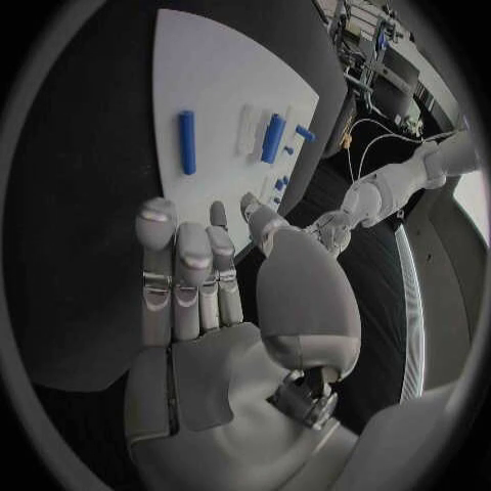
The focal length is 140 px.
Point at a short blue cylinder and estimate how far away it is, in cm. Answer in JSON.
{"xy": [186, 118], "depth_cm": 8.9}
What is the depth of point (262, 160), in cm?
20.2
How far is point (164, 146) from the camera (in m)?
0.105
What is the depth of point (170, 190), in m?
0.139
